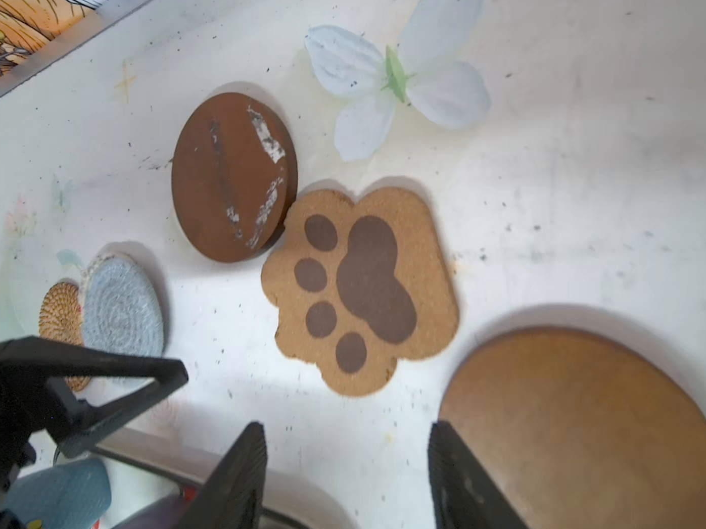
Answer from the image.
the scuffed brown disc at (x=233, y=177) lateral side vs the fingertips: Left.
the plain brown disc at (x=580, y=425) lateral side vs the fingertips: Right.
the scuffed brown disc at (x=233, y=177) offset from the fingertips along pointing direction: 6.6 inches.
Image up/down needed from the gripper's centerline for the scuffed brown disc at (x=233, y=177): Up.
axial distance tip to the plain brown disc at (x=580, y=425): 1.5 inches.
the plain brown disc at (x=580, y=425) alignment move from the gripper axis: Right: 4.1 inches, down: 1.8 inches.
